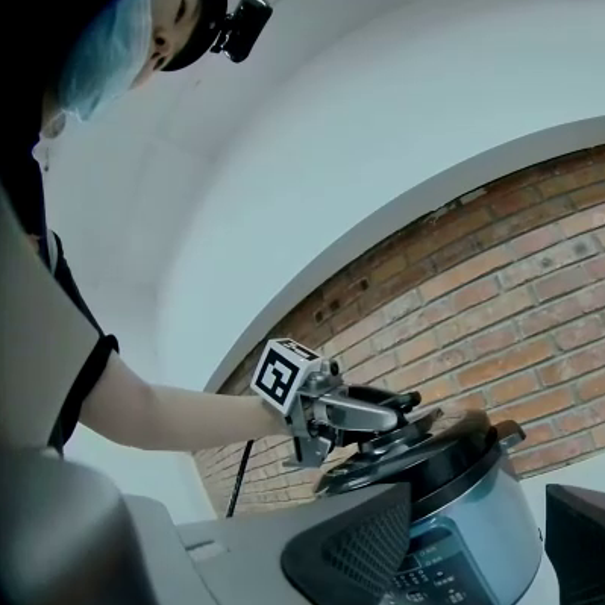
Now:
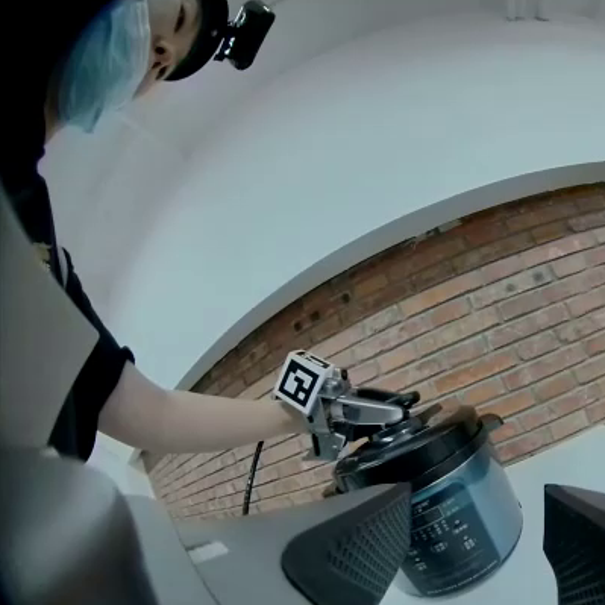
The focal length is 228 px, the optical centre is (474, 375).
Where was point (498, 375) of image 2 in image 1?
[531, 368]
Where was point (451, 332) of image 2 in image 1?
[476, 317]
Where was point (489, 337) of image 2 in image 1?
[520, 322]
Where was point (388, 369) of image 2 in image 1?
[408, 360]
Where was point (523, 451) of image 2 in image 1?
[559, 458]
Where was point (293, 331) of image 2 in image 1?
[315, 322]
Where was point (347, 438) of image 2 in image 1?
[334, 444]
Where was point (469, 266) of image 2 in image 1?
[496, 239]
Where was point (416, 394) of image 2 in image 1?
[416, 396]
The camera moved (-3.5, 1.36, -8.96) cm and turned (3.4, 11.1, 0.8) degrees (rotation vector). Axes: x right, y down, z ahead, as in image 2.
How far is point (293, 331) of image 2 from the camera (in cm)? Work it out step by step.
In image 1: (315, 322)
Lens distortion: too large to triangulate
Estimated depth ~ 61.7 cm
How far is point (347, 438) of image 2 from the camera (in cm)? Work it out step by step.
In image 1: (334, 444)
Lens distortion: too large to triangulate
Estimated depth ~ 32.0 cm
